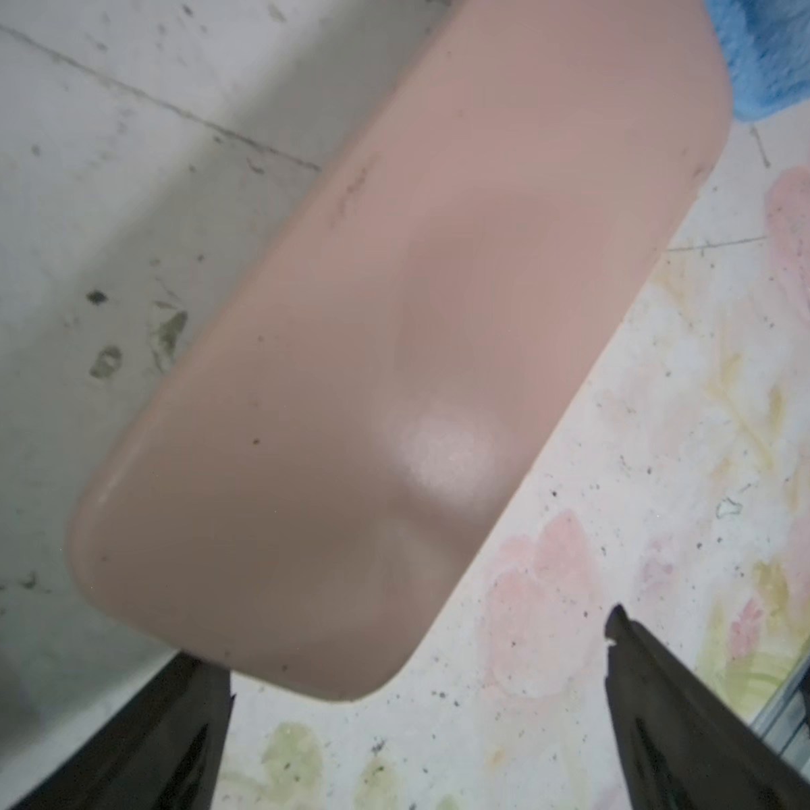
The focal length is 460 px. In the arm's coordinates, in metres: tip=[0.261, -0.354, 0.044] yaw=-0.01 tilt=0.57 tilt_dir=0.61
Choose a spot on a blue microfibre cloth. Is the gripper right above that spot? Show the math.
Blue microfibre cloth: at (796, 46)
Where the gripper would land: (422, 652)
Error right in the image ≈ 0.106 m
Error up in the image ≈ 0.129 m
Image right, in the arm's axes = (cos(yaw), sin(yaw)) = (cos(-0.01), sin(-0.01)) = (1.000, -0.010)
Image up, in the arm's axes = (-sin(yaw), cos(yaw)) = (0.010, 1.000)
Move = error right × image right + error up × image up = 0.106 × (1.000, -0.010) + 0.129 × (0.010, 1.000) = (0.107, 0.128) m
New position = tip + move = (0.261, -0.354) + (0.107, 0.128) = (0.368, -0.226) m
Distance to move = √(0.107² + 0.128²) = 0.167 m
Lined up (within 0.02 m)? 0.167 ≥ 0.02, so no
